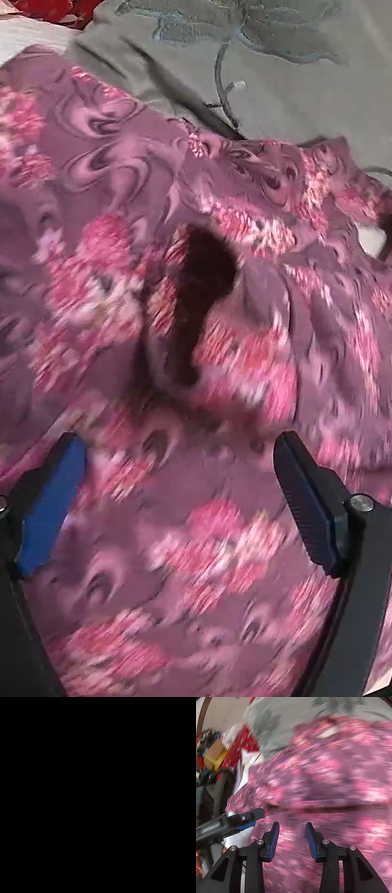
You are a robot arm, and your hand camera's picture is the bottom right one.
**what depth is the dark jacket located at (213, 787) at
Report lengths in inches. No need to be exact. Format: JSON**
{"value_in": 17}

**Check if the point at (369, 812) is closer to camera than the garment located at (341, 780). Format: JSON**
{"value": true}

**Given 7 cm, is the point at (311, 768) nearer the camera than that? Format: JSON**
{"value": false}

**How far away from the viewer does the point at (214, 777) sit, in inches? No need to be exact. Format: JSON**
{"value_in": 19}

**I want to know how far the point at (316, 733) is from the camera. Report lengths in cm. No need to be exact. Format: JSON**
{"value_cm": 19}

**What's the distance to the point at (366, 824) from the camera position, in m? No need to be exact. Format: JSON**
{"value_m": 0.09}

